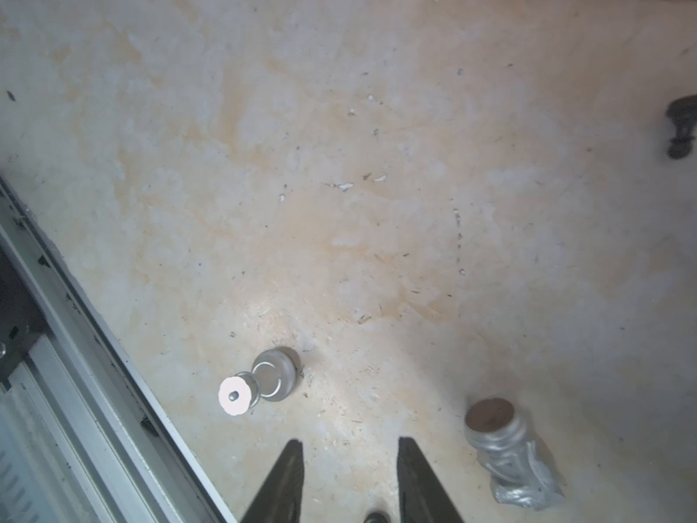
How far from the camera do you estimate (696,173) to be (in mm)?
138

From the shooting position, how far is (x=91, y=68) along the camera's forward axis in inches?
9.42

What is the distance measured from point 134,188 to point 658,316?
326 millimetres

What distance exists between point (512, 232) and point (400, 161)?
72mm

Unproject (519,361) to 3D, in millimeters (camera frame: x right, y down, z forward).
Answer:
(89, 49, 150)

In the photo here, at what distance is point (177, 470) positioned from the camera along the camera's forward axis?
20.0 cm

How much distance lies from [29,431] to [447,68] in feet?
1.24

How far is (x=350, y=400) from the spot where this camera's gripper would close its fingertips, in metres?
0.08

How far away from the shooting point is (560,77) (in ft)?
0.51

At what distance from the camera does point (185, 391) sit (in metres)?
0.20

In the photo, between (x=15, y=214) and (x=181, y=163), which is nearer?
(x=181, y=163)

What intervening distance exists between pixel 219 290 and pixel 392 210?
0.406ft

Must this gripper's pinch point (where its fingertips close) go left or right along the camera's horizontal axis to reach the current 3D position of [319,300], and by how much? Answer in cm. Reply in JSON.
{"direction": "left", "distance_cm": 2.0}

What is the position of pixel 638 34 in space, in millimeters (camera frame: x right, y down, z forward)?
(145, -106, 149)

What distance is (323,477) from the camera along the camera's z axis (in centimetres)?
17.0

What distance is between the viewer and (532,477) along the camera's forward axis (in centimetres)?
12.9

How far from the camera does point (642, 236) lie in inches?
5.55

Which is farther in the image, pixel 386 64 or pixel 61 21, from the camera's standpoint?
pixel 61 21

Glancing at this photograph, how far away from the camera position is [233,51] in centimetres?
20.8

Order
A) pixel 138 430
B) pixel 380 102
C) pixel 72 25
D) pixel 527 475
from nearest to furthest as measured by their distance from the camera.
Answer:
pixel 527 475, pixel 380 102, pixel 138 430, pixel 72 25

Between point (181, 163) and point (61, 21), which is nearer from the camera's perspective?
point (181, 163)

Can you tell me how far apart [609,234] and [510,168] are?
2.21 inches

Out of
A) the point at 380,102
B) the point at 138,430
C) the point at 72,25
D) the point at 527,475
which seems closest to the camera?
the point at 527,475

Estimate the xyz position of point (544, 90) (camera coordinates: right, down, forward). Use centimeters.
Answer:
(10.4, -8.4, 15.7)

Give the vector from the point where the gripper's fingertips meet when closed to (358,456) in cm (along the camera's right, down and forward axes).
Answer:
(0.4, 5.1, 7.3)

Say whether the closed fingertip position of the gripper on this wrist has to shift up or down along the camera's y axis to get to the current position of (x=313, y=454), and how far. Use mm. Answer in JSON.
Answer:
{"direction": "down", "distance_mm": 54}

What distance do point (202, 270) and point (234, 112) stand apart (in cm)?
10.3
